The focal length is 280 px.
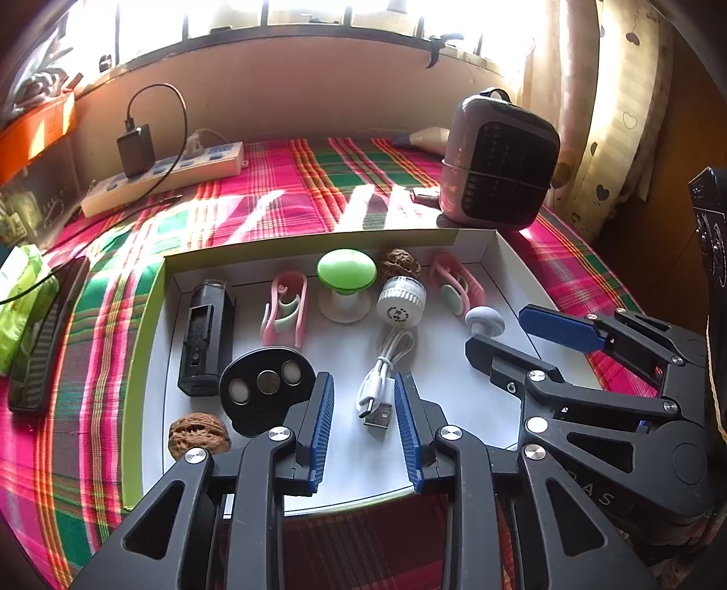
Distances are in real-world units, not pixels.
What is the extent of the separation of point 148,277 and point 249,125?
35.2 centimetres

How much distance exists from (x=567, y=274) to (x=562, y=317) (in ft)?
0.520

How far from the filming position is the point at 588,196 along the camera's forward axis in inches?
22.95

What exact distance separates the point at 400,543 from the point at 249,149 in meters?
0.477

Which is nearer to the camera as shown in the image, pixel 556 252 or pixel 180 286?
pixel 180 286

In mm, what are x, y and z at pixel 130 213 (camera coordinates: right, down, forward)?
(-276, -113, 233)

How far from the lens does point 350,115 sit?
414mm

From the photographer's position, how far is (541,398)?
84 mm

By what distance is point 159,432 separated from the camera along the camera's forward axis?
0.103m

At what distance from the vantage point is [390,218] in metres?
0.252

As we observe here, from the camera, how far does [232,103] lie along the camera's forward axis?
335 mm

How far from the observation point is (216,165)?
271mm

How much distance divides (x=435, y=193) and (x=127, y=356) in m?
0.322

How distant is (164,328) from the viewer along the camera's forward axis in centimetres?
13.4

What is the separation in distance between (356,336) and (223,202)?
201mm

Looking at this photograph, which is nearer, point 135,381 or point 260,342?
point 135,381

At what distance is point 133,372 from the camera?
94 mm

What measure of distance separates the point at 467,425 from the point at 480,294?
0.283 ft

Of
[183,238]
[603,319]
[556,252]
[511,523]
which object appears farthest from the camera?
[556,252]

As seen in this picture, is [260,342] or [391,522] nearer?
[391,522]

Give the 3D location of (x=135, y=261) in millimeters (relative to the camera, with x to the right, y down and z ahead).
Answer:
(-198, -41, 182)

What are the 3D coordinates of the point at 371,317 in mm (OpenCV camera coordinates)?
(5, 6, 171)

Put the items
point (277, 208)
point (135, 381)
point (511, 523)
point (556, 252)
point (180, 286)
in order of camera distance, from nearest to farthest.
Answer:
1. point (511, 523)
2. point (135, 381)
3. point (180, 286)
4. point (277, 208)
5. point (556, 252)
